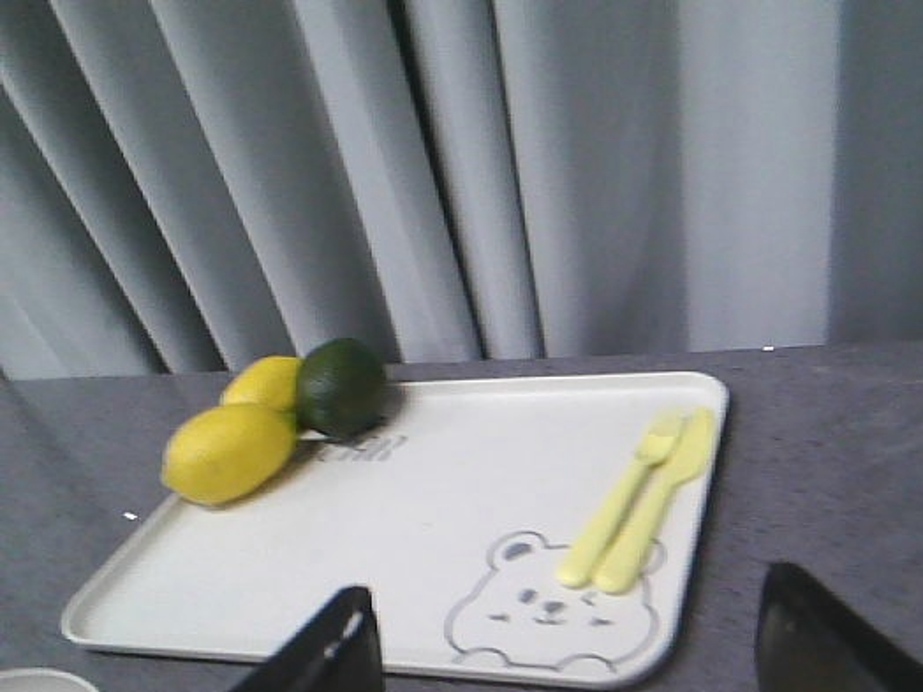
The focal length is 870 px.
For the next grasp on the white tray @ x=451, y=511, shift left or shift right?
left

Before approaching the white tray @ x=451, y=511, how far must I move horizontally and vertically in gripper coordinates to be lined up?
2.9 inches left and 7.4 inches down

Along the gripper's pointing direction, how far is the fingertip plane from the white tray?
15.5 inches

